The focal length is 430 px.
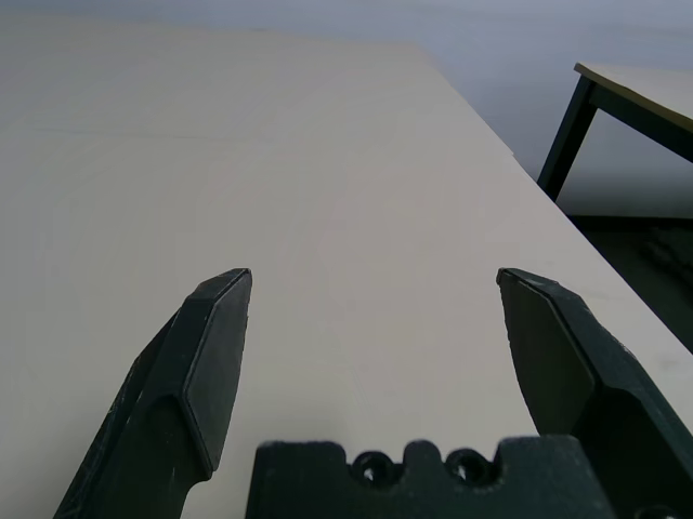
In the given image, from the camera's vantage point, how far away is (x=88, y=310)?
0.828ft

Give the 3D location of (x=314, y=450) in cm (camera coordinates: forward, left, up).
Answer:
(6.1, 0.4, -2.7)

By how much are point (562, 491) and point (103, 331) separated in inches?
9.79

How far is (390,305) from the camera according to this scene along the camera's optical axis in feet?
0.916

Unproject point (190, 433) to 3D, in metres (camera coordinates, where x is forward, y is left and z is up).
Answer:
(0.080, 0.028, -0.033)

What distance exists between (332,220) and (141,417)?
0.954 ft

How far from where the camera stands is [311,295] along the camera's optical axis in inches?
11.09

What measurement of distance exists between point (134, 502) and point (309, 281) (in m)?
0.228

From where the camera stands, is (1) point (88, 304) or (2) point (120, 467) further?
(1) point (88, 304)

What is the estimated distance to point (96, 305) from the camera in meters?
0.256

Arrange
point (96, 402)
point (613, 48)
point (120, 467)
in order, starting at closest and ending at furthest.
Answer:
point (120, 467) → point (96, 402) → point (613, 48)

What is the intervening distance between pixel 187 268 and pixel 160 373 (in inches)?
8.85

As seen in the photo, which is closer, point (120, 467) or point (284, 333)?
point (120, 467)

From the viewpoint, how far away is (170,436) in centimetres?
7.7

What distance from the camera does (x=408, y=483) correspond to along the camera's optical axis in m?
0.056

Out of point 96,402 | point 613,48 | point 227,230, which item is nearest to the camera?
point 96,402

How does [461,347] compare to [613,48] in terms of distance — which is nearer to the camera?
[461,347]

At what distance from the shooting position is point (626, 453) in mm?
74

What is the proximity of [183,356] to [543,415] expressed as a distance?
0.078 meters

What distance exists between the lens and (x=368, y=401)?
8.67 inches

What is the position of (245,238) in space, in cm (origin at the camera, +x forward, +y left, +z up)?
(32.4, 7.2, 1.7)

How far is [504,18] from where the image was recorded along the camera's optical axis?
43.11 inches

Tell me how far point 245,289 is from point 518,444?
78mm
